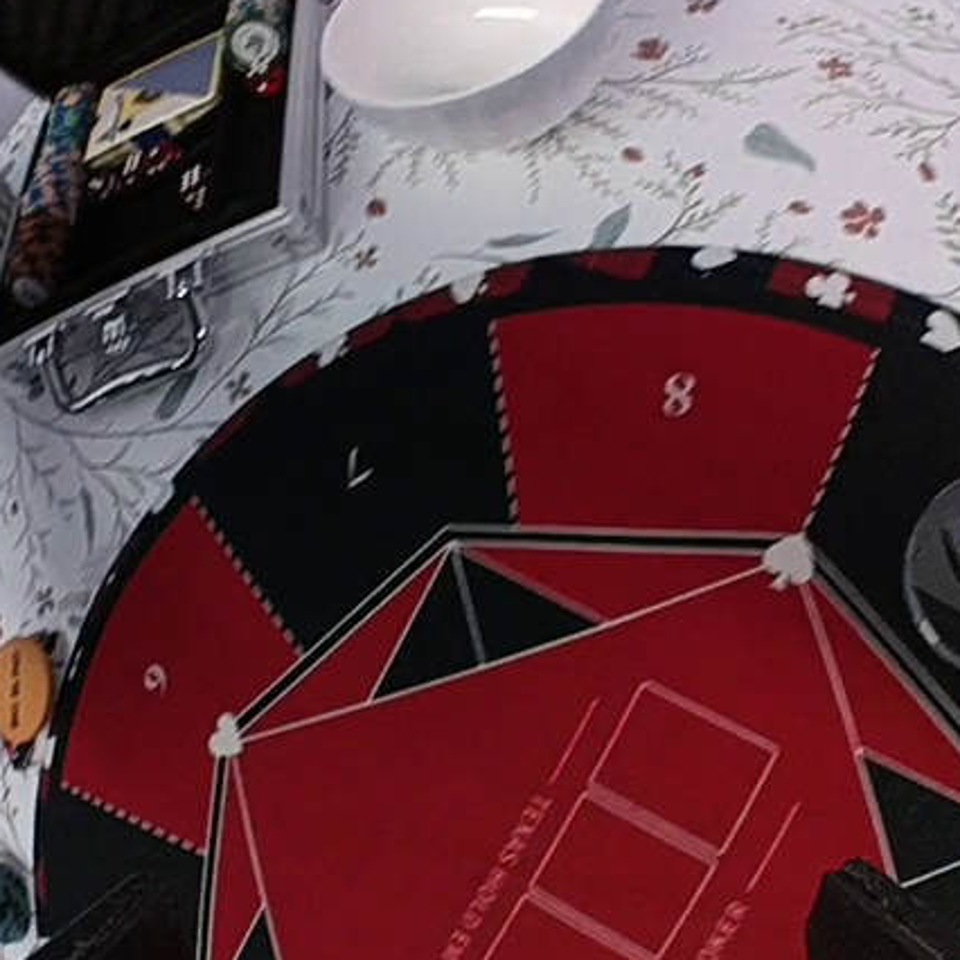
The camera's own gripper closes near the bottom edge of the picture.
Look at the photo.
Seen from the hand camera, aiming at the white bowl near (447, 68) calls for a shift up.
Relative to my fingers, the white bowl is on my left.
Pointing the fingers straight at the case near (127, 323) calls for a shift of 16 centimetres left and 4 centimetres up.
